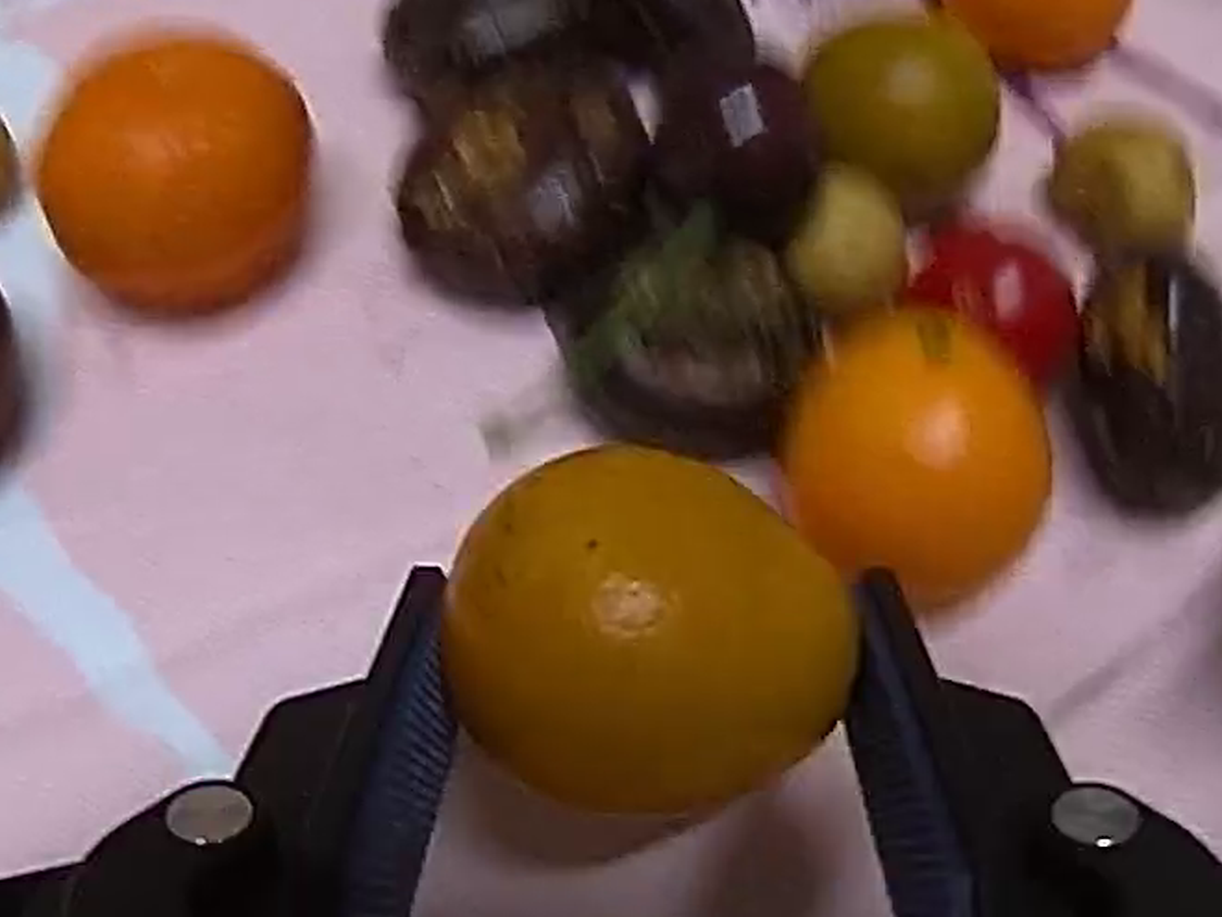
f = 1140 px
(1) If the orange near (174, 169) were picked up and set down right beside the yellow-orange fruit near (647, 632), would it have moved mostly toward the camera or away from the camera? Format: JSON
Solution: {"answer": "toward the camera"}
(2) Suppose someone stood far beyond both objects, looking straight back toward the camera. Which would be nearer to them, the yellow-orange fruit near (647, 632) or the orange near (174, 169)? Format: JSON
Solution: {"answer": "the orange"}
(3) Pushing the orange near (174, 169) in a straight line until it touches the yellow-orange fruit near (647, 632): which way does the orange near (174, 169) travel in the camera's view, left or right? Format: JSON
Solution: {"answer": "right"}
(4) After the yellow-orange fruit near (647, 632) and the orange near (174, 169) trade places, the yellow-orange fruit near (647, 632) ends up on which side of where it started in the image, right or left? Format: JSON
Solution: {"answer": "left"}
